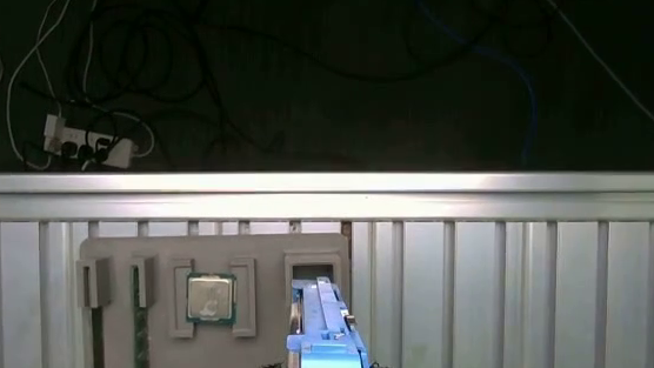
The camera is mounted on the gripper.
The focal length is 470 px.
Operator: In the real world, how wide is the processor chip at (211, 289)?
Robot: about 1.4 in
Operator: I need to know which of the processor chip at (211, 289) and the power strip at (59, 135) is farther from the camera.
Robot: the power strip
